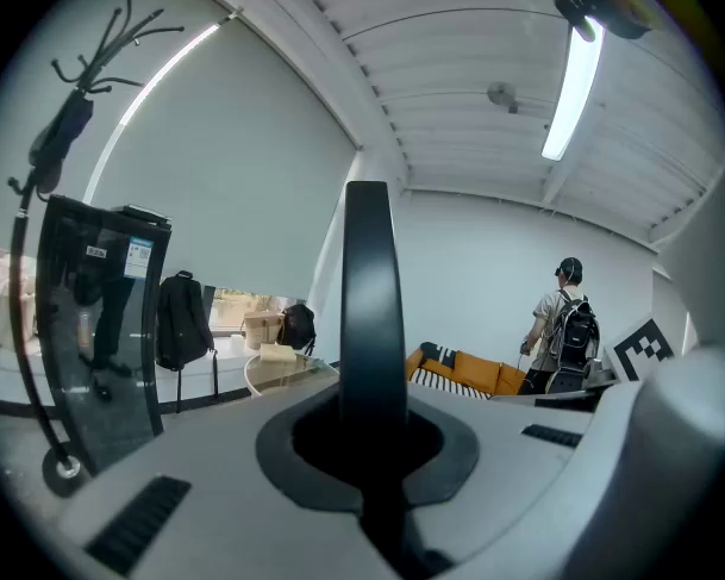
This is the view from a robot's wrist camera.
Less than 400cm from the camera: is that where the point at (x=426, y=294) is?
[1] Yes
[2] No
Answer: [1] Yes
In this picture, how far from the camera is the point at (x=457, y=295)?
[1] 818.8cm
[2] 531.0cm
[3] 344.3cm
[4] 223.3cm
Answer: [4] 223.3cm
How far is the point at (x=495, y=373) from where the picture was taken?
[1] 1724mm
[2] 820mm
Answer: [1] 1724mm
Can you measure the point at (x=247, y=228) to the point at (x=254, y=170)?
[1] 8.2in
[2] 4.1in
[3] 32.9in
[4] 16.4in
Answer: [4] 16.4in
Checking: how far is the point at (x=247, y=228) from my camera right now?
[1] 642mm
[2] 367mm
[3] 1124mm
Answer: [3] 1124mm
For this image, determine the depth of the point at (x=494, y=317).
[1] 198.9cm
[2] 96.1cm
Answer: [1] 198.9cm
